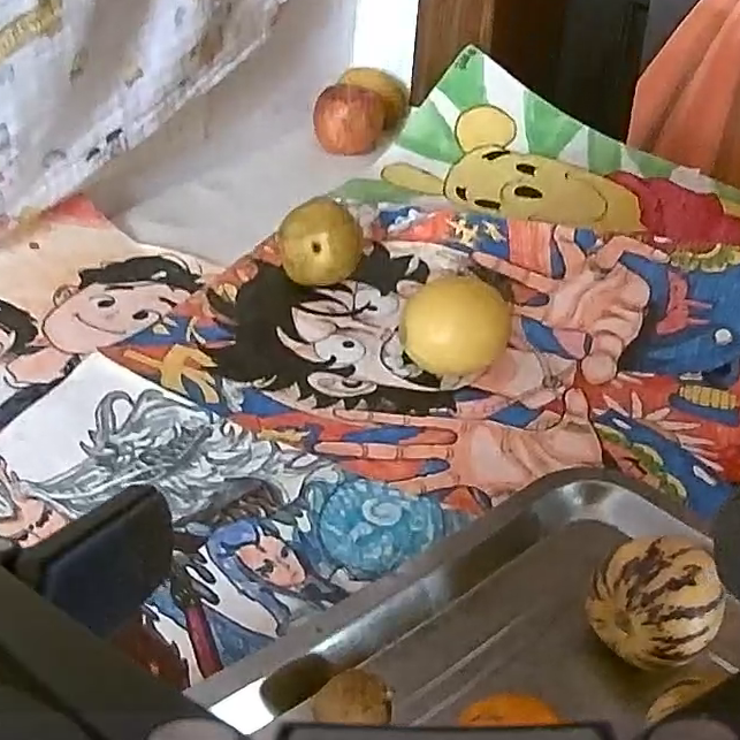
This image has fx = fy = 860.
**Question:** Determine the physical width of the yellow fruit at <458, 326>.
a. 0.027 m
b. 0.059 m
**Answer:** b. 0.059 m

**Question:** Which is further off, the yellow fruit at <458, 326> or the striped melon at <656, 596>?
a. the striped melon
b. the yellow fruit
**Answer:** b. the yellow fruit

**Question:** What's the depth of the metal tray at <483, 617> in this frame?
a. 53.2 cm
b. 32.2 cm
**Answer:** b. 32.2 cm

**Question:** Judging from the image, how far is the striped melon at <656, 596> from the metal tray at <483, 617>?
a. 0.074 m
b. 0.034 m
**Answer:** a. 0.074 m

